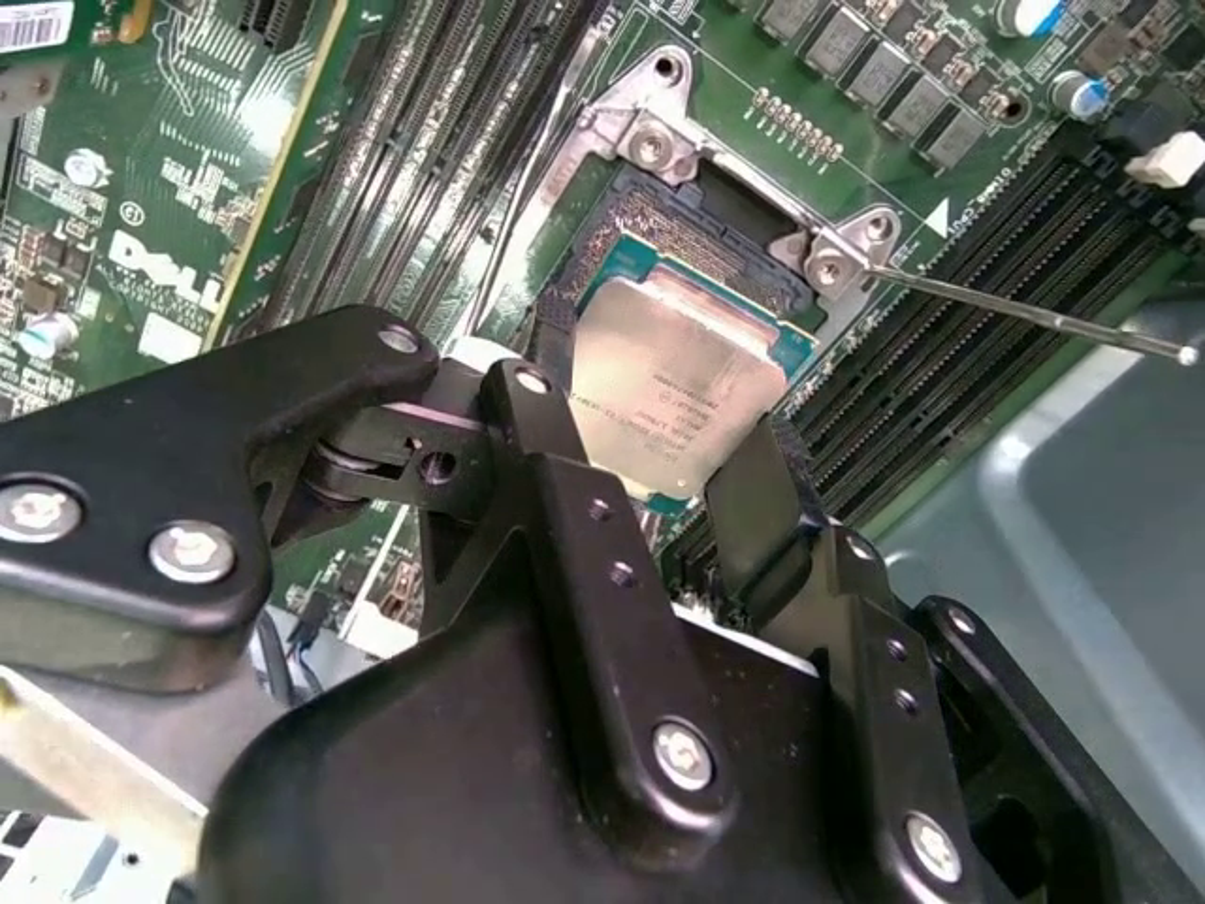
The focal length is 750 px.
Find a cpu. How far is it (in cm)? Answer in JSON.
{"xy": [678, 387], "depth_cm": 14.7}
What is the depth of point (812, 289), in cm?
16.6
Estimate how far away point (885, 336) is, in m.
0.17
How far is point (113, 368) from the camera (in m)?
0.19
